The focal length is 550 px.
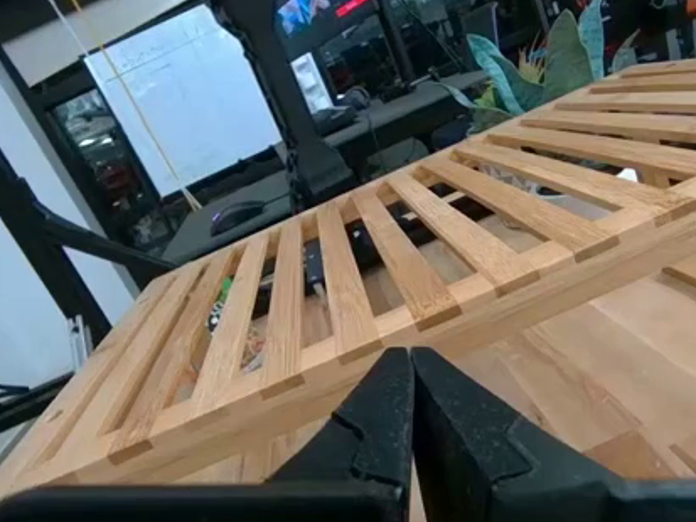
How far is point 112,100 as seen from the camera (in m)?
2.795

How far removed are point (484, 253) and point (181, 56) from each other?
2.852 meters

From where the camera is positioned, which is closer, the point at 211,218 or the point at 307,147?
the point at 307,147

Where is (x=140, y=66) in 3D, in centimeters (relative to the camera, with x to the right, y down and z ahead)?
(-103.0, -96.5, 273.9)

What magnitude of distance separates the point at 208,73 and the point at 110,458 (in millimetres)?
2819

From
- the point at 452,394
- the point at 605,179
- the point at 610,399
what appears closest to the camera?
the point at 452,394

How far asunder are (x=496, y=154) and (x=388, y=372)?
25.6 centimetres

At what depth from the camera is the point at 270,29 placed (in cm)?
65.4

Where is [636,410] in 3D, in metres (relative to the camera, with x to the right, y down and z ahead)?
(0.178, 0.092, 0.328)

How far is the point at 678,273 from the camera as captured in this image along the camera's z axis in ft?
1.443

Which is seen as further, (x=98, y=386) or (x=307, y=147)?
(x=307, y=147)

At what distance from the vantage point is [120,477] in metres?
0.173

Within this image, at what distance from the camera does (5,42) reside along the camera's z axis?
2836 mm

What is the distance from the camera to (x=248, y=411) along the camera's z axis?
17.3cm

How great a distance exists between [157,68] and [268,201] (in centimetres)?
184.7

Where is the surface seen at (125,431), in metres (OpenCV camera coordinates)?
(-0.076, 0.058, 0.184)

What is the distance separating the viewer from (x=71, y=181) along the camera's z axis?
9.708 feet

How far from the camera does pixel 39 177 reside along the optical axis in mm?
2753

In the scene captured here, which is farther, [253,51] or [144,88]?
[144,88]

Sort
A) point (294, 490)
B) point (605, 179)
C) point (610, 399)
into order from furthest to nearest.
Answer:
point (610, 399)
point (605, 179)
point (294, 490)

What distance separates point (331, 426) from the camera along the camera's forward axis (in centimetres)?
7.0

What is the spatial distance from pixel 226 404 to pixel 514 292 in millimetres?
100

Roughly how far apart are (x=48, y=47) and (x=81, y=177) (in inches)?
26.45
